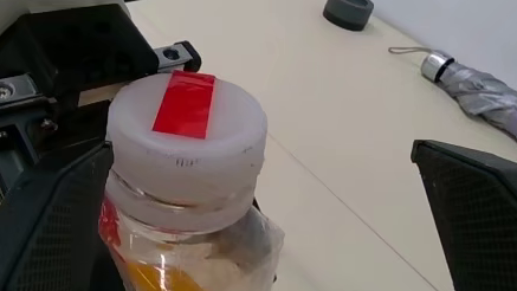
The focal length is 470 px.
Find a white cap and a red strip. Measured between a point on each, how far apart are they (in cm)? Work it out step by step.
White cap: pixel (187, 170), depth ≈ 10.9 cm
Red strip: pixel (187, 102), depth ≈ 12.6 cm
Offset across the image ≈ 1.6 cm
Depth offset = 12.6 - 10.9 = 1.7 cm
Straight-line distance = √(offset across the image² + depth offset²) = √(1.6² + 1.7²) = 2.3 cm
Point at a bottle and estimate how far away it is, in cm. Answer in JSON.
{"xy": [194, 250], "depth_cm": 12.3}
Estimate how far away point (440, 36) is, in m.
0.664
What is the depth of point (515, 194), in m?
0.072
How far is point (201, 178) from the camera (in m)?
0.111
